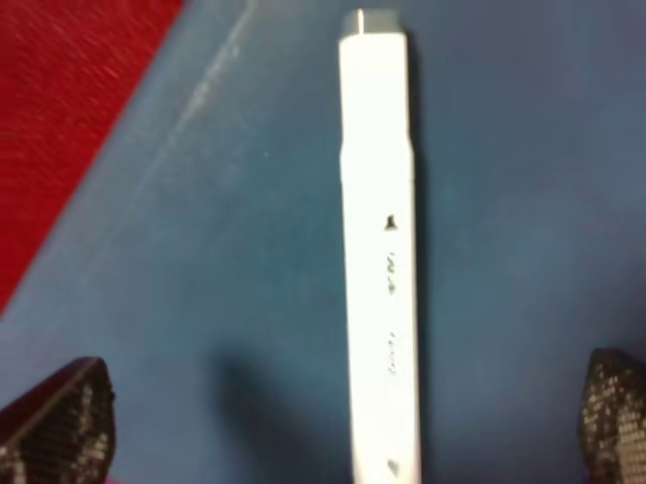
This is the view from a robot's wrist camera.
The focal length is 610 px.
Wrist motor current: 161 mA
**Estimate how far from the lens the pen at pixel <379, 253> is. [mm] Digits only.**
130

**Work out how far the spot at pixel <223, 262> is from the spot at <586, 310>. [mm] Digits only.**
88

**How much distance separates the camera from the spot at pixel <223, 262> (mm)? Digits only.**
150

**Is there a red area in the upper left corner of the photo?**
Yes, the upper left corner is red.

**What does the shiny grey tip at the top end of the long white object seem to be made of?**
Metal, by the look of it

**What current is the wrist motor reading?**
161 mA

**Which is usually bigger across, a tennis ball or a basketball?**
A basketball is bigger across than a tennis ball.

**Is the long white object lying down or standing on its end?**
Lying down

